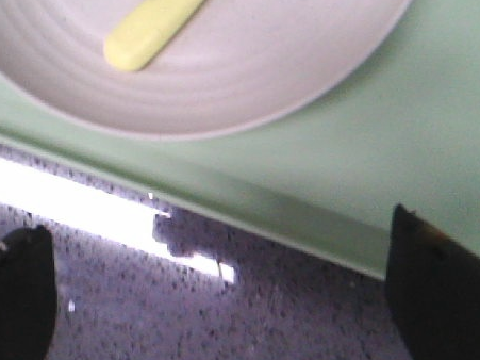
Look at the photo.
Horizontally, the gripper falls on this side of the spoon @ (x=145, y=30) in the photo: right
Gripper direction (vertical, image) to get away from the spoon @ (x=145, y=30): down.
